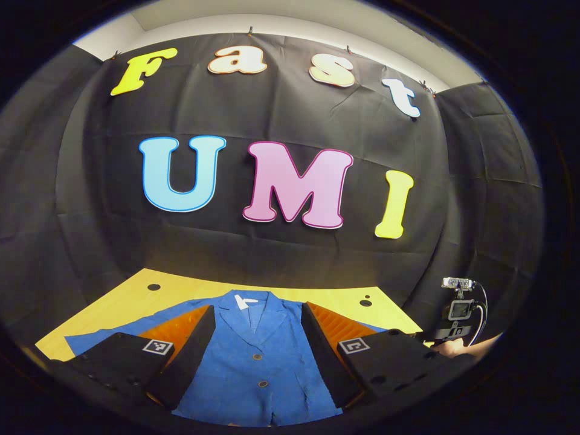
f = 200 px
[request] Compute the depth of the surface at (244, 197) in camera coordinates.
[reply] 64.3 centimetres
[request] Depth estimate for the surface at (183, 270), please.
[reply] 66.7 centimetres
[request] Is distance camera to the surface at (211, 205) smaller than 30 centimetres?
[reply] no
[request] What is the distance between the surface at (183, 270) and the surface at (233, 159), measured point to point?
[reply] 53.4 centimetres
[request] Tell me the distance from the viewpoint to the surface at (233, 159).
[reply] 60.5 centimetres
